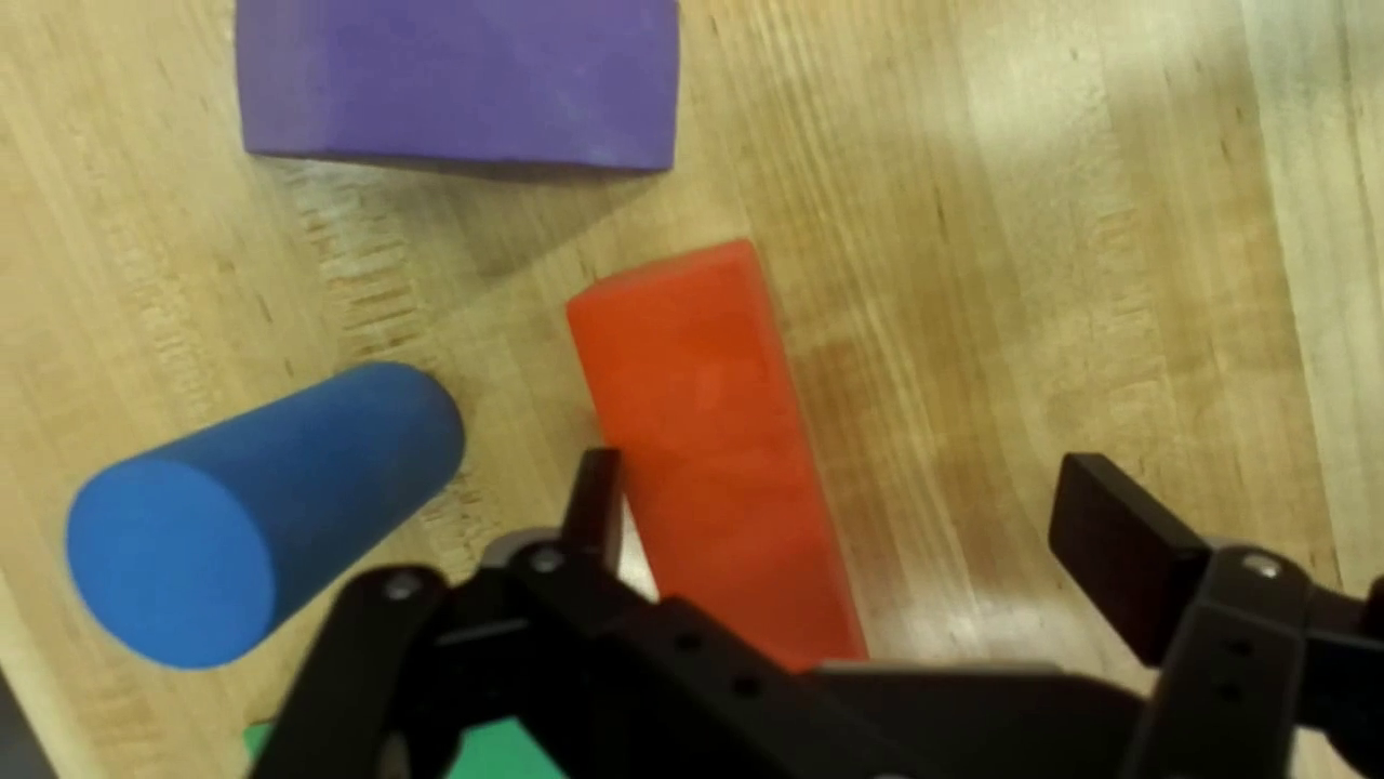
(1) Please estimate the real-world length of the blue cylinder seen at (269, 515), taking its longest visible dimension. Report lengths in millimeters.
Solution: 84 mm.
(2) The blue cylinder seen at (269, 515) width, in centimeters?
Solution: 3.6 cm.
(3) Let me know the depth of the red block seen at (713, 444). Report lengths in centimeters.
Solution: 15.4 cm.
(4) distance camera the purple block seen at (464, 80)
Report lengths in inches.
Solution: 5.8 in.
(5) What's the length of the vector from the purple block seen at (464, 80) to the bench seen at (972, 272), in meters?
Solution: 0.114 m.
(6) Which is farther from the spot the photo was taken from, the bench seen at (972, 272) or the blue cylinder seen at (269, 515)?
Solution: The bench.
